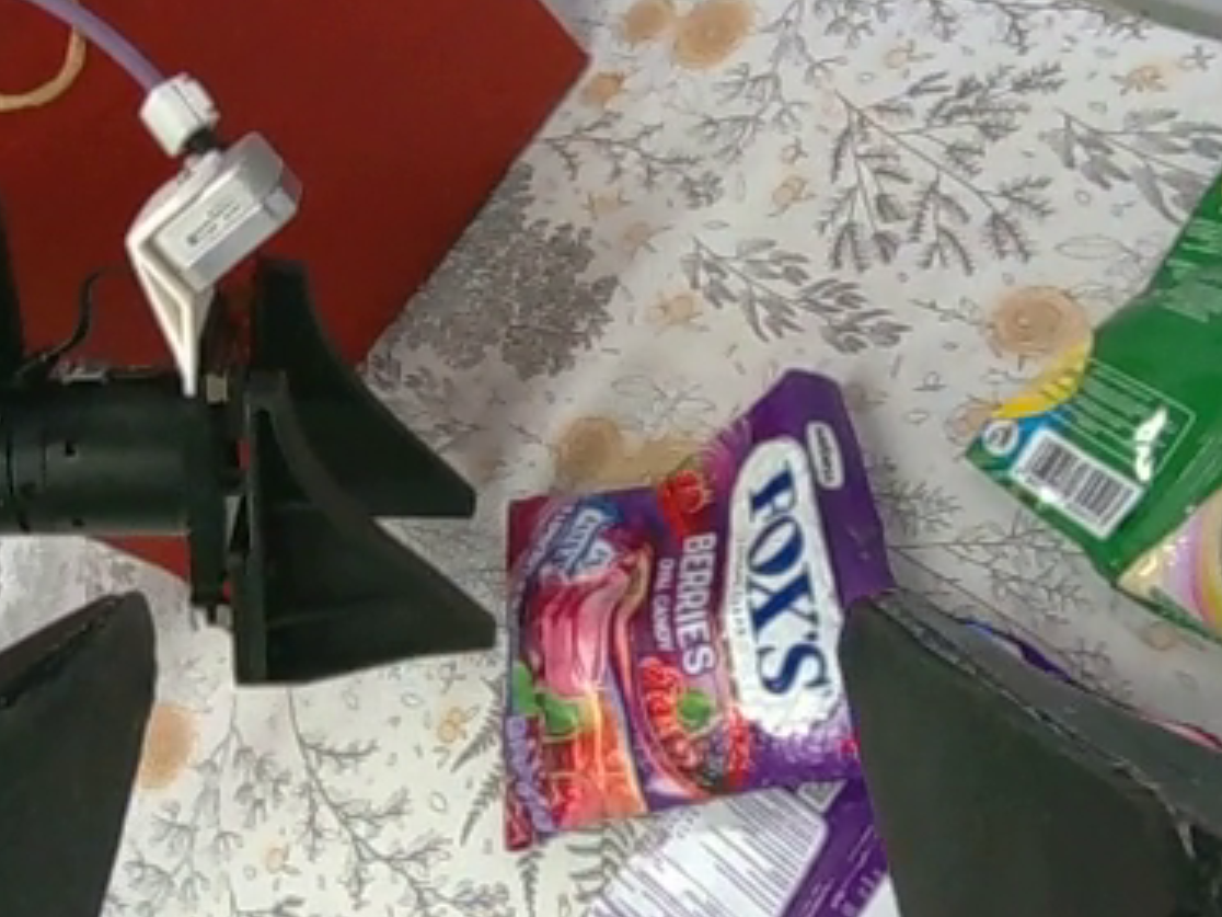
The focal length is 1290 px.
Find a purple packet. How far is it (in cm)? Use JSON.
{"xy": [678, 606], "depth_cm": 39.9}
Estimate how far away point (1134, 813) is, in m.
0.081
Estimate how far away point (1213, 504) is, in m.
0.348
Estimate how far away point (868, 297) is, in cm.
46.8
